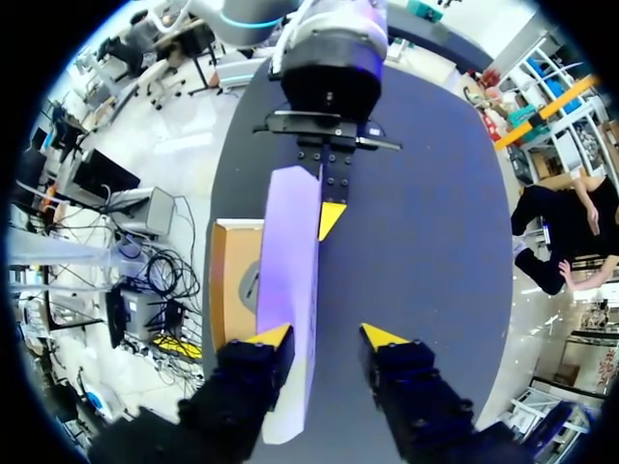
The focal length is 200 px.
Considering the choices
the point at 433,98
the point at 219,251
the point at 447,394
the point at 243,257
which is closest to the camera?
the point at 447,394

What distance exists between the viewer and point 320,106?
0.136 meters

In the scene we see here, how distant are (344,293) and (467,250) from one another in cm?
27.2

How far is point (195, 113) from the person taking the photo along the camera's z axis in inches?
43.54

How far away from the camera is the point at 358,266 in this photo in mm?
310

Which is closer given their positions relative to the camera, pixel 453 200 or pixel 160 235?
pixel 453 200

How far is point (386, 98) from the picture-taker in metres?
0.364

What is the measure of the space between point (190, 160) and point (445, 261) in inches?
57.89

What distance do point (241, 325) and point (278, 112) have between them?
28.6 cm

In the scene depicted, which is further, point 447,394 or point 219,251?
point 219,251

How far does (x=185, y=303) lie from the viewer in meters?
0.853

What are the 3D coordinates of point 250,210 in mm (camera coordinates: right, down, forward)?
(-117, -60, 303)

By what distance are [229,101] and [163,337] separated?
1698mm

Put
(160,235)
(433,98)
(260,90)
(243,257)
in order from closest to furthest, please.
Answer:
(243,257) < (260,90) < (433,98) < (160,235)

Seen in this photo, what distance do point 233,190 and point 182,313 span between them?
917 millimetres

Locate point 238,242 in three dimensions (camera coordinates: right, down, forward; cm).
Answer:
(-13.1, -0.9, 29.2)

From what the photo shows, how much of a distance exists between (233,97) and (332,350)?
1.759 m

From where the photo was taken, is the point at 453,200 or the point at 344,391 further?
the point at 453,200

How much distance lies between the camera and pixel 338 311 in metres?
0.298

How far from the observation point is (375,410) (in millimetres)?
282

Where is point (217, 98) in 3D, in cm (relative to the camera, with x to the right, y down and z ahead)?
(-86.9, -122.5, 113.8)

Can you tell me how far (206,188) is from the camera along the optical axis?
1042 millimetres

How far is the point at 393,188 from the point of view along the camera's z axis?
1.093 ft
